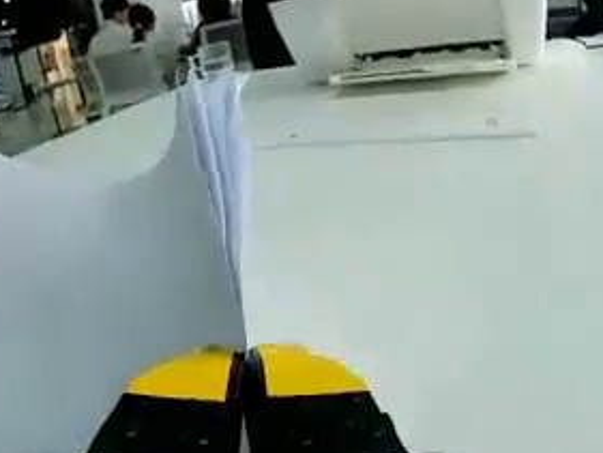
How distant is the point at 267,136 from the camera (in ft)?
1.587

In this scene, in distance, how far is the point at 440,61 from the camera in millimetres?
615

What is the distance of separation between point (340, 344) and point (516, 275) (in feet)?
0.277

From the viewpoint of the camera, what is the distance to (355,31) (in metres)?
0.655

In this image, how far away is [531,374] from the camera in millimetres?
137

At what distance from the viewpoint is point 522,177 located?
274 mm

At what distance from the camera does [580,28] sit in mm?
2116

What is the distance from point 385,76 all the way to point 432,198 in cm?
35.8

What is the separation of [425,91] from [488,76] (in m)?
0.104

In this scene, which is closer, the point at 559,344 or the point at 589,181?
the point at 559,344

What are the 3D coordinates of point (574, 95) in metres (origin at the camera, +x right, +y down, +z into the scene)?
(0.300, -0.124, 0.412)

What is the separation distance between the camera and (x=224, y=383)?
0.095m

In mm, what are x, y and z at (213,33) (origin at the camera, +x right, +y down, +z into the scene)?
(-510, -1135, 2461)

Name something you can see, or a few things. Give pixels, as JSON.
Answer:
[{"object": "papers", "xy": [71, 288]}]

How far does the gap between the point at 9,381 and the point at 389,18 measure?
0.659 metres

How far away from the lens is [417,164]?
33.2 centimetres

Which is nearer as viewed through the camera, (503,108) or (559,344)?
(559,344)

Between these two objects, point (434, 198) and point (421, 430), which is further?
point (434, 198)
